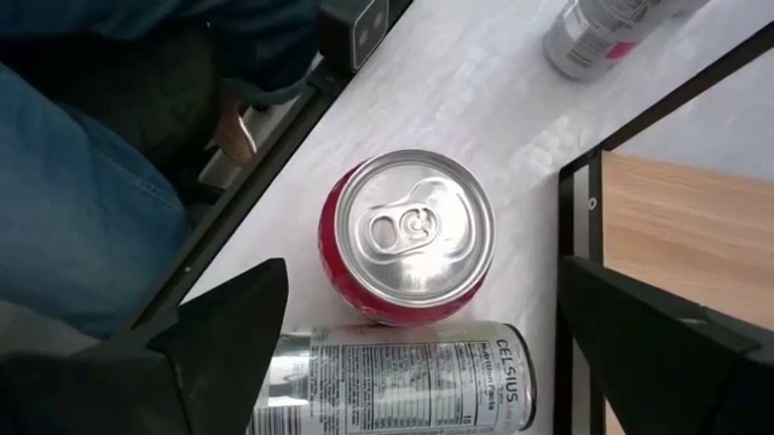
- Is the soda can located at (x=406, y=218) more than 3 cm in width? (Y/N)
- Y.
